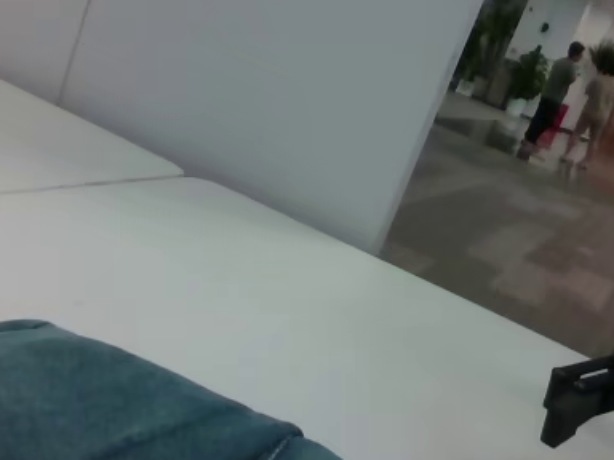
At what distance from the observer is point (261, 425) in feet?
1.312

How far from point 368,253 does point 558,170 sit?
486.0 cm

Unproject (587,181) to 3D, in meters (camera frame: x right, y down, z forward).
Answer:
(1.593, -0.278, 5.611)

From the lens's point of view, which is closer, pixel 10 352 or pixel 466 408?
pixel 10 352

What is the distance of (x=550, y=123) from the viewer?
556.5cm

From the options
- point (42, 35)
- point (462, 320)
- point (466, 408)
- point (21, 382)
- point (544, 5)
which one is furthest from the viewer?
point (544, 5)

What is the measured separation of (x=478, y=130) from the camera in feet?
17.843

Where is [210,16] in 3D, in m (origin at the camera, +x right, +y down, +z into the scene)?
(-0.097, -0.215, 0.979)

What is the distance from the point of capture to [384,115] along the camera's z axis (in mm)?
926

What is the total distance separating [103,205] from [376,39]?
1.046 feet

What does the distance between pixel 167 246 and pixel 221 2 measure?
349 mm

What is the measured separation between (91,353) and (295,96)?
1.858 ft

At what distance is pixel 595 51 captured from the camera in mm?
5521

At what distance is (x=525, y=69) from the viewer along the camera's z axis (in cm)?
537.8

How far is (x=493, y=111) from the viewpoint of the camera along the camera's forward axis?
213.41 inches

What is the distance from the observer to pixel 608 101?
219.63 inches

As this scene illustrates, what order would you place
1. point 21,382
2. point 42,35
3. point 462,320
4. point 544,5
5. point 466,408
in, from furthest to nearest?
1. point 544,5
2. point 42,35
3. point 462,320
4. point 466,408
5. point 21,382

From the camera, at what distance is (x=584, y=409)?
47.9 centimetres

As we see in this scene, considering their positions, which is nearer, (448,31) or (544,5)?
(448,31)

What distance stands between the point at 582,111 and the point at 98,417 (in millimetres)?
5519

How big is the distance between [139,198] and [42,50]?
0.323m

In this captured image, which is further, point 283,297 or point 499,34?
point 499,34

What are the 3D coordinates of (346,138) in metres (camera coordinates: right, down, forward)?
(0.038, -0.089, 0.942)
